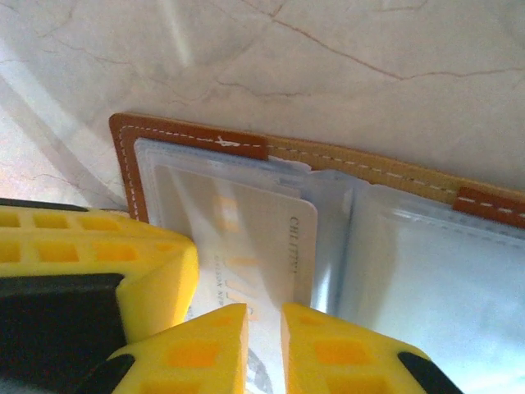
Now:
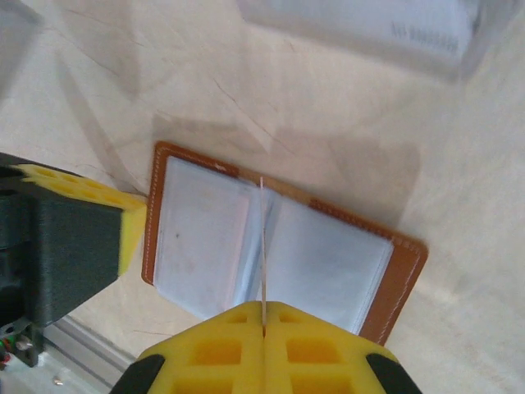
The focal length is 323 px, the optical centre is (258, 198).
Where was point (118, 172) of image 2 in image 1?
[82, 179]
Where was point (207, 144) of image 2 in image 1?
[193, 100]
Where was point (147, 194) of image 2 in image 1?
[128, 209]
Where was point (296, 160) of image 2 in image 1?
[400, 92]
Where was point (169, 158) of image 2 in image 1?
[136, 142]
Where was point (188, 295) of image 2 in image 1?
hidden
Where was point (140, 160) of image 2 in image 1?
[102, 154]
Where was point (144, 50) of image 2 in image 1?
out of view
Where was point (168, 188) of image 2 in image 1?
[149, 197]
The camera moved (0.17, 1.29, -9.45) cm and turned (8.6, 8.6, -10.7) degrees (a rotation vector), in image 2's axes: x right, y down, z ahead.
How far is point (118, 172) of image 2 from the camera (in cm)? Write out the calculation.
Match in image 1: (82, 179)
Lens distortion: small
With the camera's turn undone = (82, 179) rotated by (-8.6, -8.6, 10.7) degrees = (17, 188)
Parallax in x = 17 - 118 = -101 px
Pixels from centre = 17 - 258 = -241 px
Depth = (focal length · move right - pixels from centre · move ahead) / parallax = (323 · 0.17 - (-241) · (-9.45)) / (-101) = (54.91 - 2277.45) / (-101) = -2222.54 / (-101) = 22.0 cm
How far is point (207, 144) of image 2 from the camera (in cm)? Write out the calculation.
Match in image 1: (193, 100)
Lens distortion: small
With the camera's turn undone = (193, 100) rotated by (-8.6, -8.6, 10.7) degrees = (159, 133)
Parallax in x = 159 - 207 = -48 px
Pixels from centre = 159 - 258 = -99 px
Depth = (focal length · move right - pixels from centre · move ahead) / parallax = (323 · 0.17 - (-99) · (-9.45)) / (-48) = (54.91 - 935.55) / (-48) = -880.64 / (-48) = 18.3 cm
